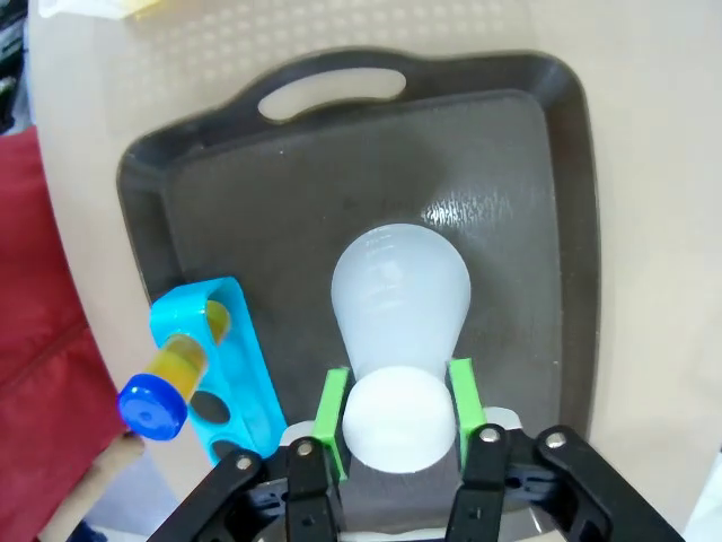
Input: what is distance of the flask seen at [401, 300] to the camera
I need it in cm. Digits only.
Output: 17.7
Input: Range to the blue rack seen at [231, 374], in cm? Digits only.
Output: 23.2
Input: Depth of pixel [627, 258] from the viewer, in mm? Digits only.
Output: 250
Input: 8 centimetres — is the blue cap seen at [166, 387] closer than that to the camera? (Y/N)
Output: N
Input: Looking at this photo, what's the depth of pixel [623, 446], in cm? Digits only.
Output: 30.4
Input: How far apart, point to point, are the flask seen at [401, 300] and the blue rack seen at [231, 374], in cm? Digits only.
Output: 11.9
